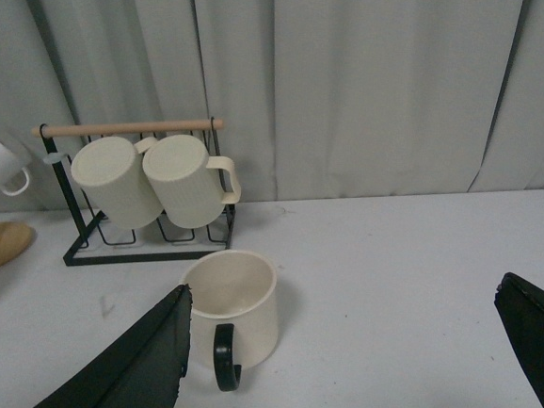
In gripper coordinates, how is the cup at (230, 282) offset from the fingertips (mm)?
left: 87 mm, down: 221 mm and forward: 246 mm

